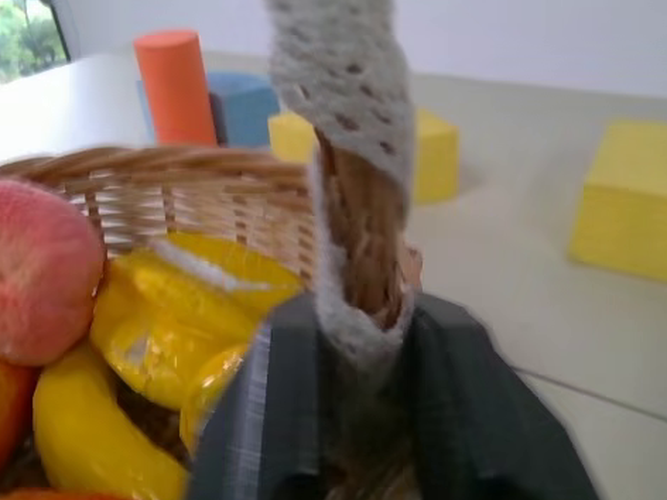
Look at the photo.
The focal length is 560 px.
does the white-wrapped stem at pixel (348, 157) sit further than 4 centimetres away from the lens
Yes
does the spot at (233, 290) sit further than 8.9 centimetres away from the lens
Yes
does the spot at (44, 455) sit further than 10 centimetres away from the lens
Yes
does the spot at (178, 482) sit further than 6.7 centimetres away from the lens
Yes
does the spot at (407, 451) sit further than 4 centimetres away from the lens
Yes
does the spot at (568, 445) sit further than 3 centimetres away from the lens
Yes
